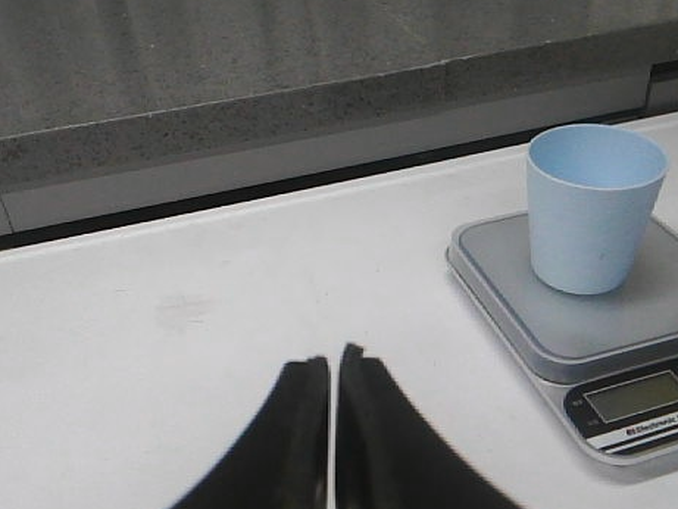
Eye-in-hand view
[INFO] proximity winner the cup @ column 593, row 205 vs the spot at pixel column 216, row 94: the cup @ column 593, row 205
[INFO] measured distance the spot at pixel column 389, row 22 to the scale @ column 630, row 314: 39.0 cm
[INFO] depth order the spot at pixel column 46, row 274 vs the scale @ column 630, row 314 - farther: the spot at pixel column 46, row 274
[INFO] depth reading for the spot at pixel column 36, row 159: 54.8 cm
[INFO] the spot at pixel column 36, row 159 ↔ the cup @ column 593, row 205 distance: 40.2 cm
